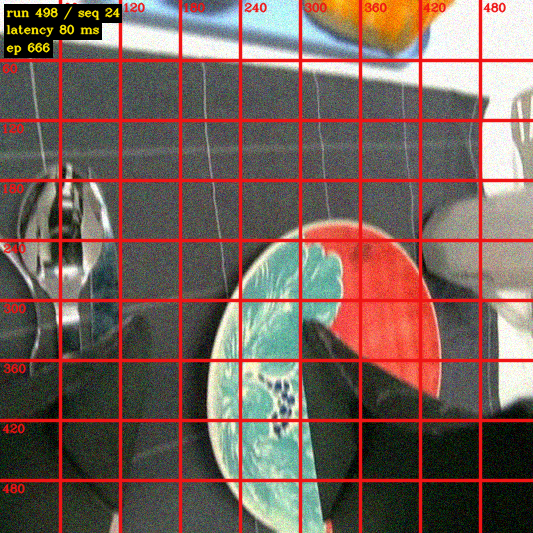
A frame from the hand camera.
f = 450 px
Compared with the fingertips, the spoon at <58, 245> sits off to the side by 8.2 centimetres to the left.
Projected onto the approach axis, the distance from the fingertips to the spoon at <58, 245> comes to 6.5 centimetres.
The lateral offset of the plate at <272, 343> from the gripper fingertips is 2.6 centimetres to the right.
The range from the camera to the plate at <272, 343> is 29.8 centimetres.
